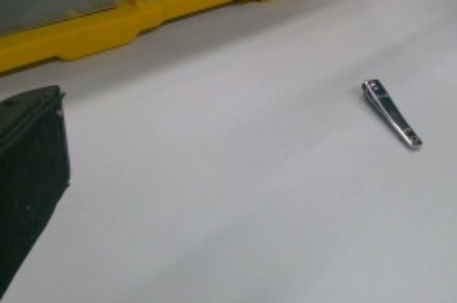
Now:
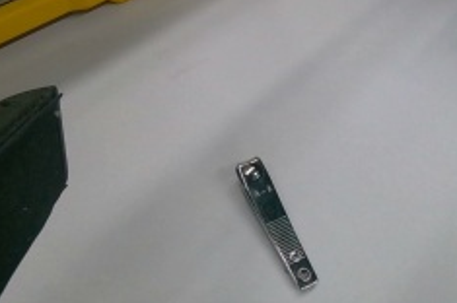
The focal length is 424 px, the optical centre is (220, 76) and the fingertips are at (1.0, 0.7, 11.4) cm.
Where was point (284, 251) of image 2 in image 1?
[399, 127]
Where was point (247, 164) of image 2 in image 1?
[370, 80]
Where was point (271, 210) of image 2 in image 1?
[387, 106]
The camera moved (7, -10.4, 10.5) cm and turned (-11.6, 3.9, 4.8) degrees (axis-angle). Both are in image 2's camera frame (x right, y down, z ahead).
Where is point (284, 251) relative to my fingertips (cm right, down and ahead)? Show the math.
Match in image 1: (399, 127)
Lens distortion: small
Corrected for the turn = (399, 127) rotated by (11.6, -3.9, -4.8) degrees = (366, 27)
Disparity in y = 27 - 251 = -224 px
Pixels from centre = 27 - 76 = -49 px
Depth = (focal length * move down - pixels from centre * move ahead) / disparity = (424 * (-10.4) - (-49) * 10.5) / (-224) = (-4409.6 - (-514.5)) / (-224) = -3895.1 / (-224) = 17.4 cm
Right of the camera = (x - centre x) * depth / focal length = (284 - 220) * 17.4 / 424 = 2.6 cm
Down from the camera = (y - centre y) * depth / focal length = (251 - 76) * 17.4 / 424 = 7.2 cm
Offset = (right, down, depth) - fingertips = (2.6, 7.2, 17.4) - (1.0, 0.7, 11.4) = (1.6, 6.5, 6.0) cm
Between the fingers? no
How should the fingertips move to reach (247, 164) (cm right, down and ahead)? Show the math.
Match in image 1: (370, 80)
Lens distortion: small
Corrected for the turn = (370, 80) rotated by (11.6, -3.9, -4.8) degrees = (337, -17)
Disparity in y = -17 - 164 = -181 px
Pixels from centre = -17 - 76 = -93 px
Depth = (focal length * move down - pixels from centre * move ahead) / disparity = (424 * (-10.4) - (-93) * 10.5) / (-181) = (-4409.6 - (-976.5)) / (-181) = -3433.1 / (-181) = 19.0 cm
Right of the camera = (x - centre x) * depth / focal length = (247 - 220) * 19.0 / 424 = 1.2 cm
Down from the camera = (y - centre y) * depth / focal length = (164 - 76) * 19.0 / 424 = 3.9 cm
Offset = (right, down, depth) - fingertips = (1.2, 3.9, 19.0) - (1.0, 0.7, 11.4) = (0.2, 3.2, 7.6) cm
Between the fingers? no
